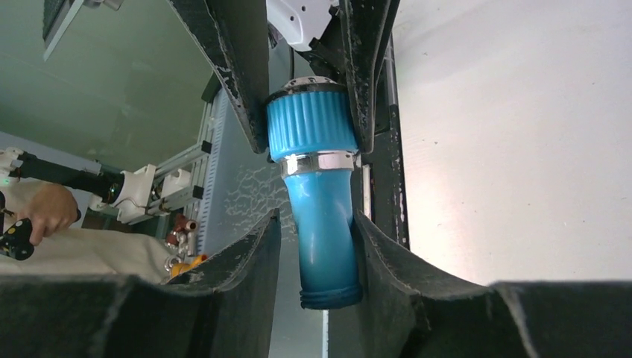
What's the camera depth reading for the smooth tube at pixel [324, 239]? Roughly 110 mm.
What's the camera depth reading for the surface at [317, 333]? Roughly 444 mm.
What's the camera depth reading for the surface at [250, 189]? Roughly 649 mm.
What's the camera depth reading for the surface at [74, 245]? Roughly 841 mm.
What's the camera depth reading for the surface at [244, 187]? Roughly 665 mm.
